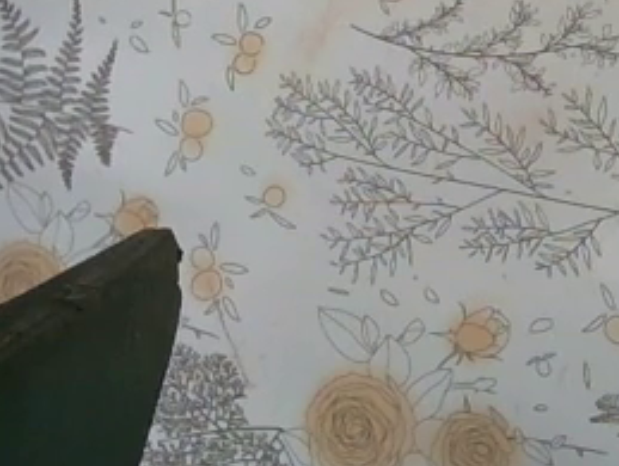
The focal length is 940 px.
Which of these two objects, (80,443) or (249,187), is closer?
(80,443)

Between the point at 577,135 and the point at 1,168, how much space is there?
231mm

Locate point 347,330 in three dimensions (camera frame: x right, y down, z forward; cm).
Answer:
(1.4, 3.4, 34.2)

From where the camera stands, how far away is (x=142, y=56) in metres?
0.38

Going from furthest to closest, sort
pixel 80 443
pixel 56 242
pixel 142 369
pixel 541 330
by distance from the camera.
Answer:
pixel 56 242 → pixel 541 330 → pixel 142 369 → pixel 80 443

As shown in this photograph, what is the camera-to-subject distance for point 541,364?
315 millimetres

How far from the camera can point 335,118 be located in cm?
34.4

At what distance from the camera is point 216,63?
0.36 metres

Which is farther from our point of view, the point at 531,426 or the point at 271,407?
the point at 271,407

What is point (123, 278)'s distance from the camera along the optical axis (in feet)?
0.43

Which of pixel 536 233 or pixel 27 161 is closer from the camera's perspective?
pixel 536 233

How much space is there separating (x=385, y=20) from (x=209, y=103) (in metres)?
0.08

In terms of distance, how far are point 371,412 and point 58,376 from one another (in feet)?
0.78

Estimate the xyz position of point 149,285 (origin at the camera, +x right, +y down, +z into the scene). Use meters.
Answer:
(-0.023, 0.007, 0.141)

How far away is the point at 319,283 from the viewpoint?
1.135 ft

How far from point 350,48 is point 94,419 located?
0.24 meters

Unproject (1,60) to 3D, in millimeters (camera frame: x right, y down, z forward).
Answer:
(-125, -71, 400)

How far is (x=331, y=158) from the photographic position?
344mm

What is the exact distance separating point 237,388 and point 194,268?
4.7 centimetres

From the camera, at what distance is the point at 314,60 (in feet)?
1.14

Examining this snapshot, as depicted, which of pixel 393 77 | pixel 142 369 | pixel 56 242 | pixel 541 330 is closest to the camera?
pixel 142 369

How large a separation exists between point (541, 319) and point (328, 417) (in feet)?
0.28

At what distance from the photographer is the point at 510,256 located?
1.047ft
